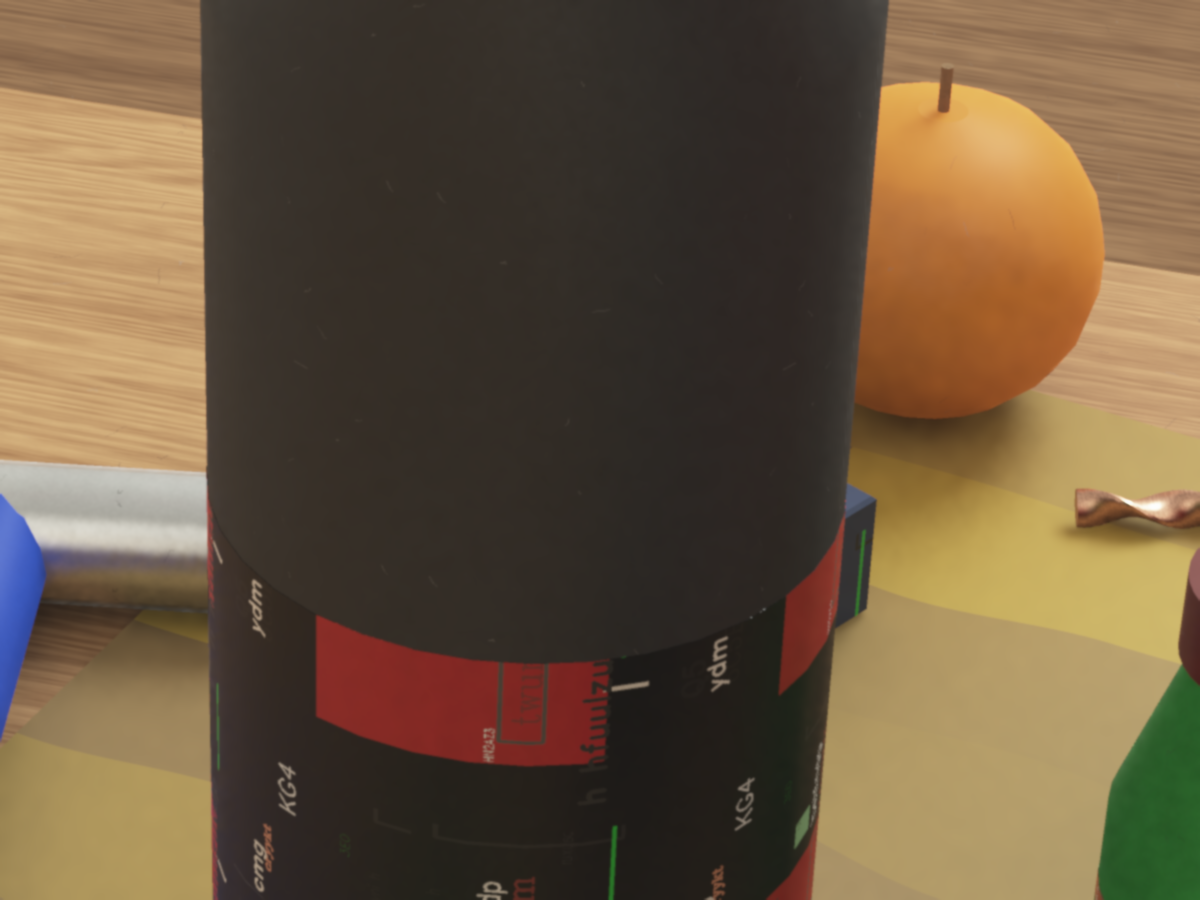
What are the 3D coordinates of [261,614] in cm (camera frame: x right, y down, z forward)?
(-4.5, 2.2, 56.0)

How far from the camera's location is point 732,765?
0.57 m

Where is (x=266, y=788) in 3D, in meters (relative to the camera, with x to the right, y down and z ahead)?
(-0.046, 0.046, 0.575)

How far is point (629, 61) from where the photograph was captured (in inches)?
19.71

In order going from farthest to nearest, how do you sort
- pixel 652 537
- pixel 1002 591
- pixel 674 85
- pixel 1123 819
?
pixel 1002 591, pixel 1123 819, pixel 652 537, pixel 674 85

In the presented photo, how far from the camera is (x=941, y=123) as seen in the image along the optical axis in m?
0.85

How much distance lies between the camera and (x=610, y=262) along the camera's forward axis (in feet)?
1.68

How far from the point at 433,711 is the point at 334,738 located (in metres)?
0.02

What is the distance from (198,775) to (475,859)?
0.711 ft

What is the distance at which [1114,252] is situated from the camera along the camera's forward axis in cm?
256.3

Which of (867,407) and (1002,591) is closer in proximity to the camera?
(1002,591)

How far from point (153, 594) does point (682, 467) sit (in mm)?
287

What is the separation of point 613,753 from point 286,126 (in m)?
0.10

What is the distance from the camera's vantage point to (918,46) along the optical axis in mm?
2775

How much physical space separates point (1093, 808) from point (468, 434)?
0.28 metres

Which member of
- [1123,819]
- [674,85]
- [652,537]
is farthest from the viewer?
[1123,819]

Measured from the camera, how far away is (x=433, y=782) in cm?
55.5

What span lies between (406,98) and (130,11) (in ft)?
7.55

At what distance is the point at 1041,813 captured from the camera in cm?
77.1

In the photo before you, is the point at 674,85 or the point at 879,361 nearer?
the point at 674,85

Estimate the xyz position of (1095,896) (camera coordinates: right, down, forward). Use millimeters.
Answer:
(74, 67, 629)

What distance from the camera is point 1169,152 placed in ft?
8.76

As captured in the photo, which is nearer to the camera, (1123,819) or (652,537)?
(652,537)
